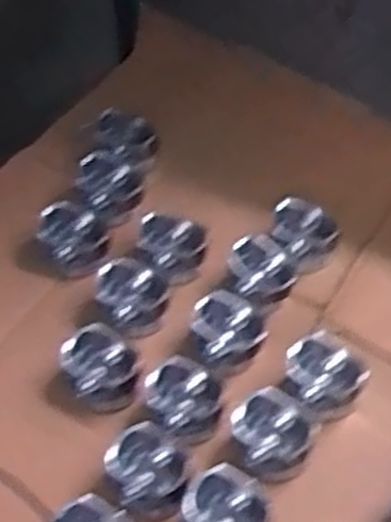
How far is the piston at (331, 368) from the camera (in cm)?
82.5
